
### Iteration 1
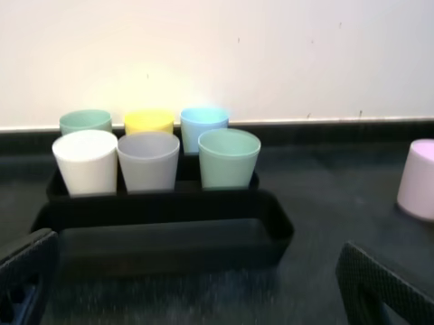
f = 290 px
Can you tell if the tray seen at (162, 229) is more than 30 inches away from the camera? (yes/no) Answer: no
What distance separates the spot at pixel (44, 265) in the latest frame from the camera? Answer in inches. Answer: 3.6 inches

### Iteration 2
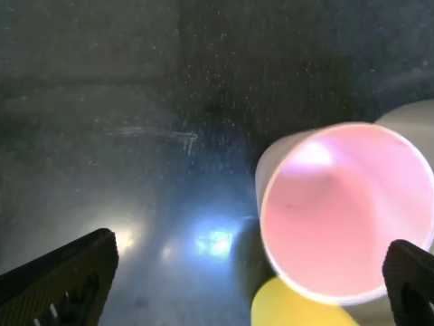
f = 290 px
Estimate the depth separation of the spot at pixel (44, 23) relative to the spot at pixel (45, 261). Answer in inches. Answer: 3.9 inches

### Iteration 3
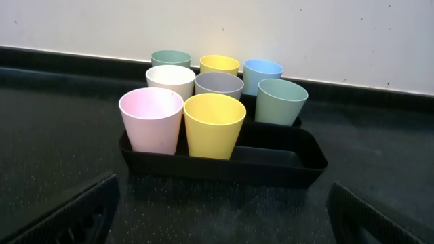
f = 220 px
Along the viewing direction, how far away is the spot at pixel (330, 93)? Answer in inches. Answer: 19.3 inches
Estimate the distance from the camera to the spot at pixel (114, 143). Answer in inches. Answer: 12.9 inches
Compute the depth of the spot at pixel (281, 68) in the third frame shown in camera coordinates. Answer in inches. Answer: 16.6 inches
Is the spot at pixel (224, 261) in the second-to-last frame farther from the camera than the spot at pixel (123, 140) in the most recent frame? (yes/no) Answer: no

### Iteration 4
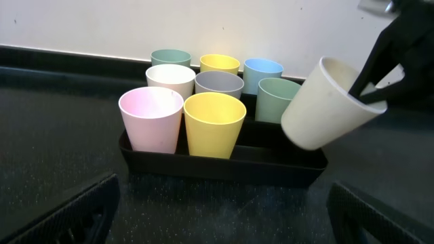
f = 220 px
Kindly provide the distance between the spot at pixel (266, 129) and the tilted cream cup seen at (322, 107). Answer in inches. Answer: 4.8 inches
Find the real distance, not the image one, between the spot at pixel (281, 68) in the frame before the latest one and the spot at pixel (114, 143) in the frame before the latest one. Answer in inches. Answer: 12.8 inches

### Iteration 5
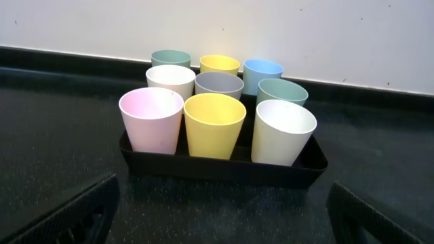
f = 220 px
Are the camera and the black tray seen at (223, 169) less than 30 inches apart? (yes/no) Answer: yes
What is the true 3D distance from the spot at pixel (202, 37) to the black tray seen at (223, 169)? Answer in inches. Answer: 11.6 inches
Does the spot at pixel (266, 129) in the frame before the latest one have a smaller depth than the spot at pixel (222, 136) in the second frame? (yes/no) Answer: no
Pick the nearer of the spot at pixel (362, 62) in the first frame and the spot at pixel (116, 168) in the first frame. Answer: the spot at pixel (116, 168) in the first frame
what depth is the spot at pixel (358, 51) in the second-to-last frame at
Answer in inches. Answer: 17.7 inches
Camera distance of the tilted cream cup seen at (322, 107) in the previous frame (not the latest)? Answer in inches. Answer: 8.3 inches
